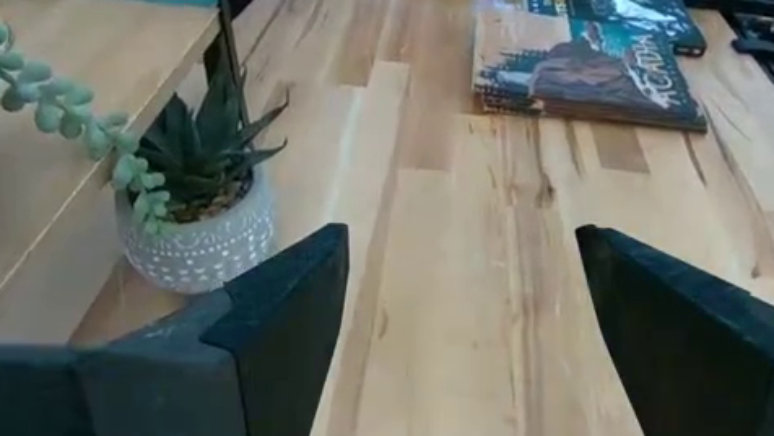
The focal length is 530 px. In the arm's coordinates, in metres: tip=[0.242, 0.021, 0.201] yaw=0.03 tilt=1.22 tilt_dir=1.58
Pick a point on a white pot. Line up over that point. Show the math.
White pot: at (199, 212)
Where the gripper would land: below the image
Offset right in the image ~ -0.140 m
Offset up in the image ~ 0.146 m
Image right, in the arm's axes = (cos(yaw), sin(yaw)) = (cos(0.03), sin(0.03)) = (1.000, 0.030)
Image up, in the arm's axes = (-sin(yaw), cos(yaw)) = (-0.030, 1.000)
Move = offset right * image right + offset up * image up = -0.140 * (1.000, 0.030) + 0.146 * (-0.030, 1.000) = (-0.144, 0.142) m
New position = tip + move = (0.242, 0.021) + (-0.144, 0.142) = (0.098, 0.163) m
Length of the move = sqrt((-0.144)**2 + 0.142**2) = 0.202 m
Already lined up (within 0.02 m)? 0.202 >= 0.02, so no
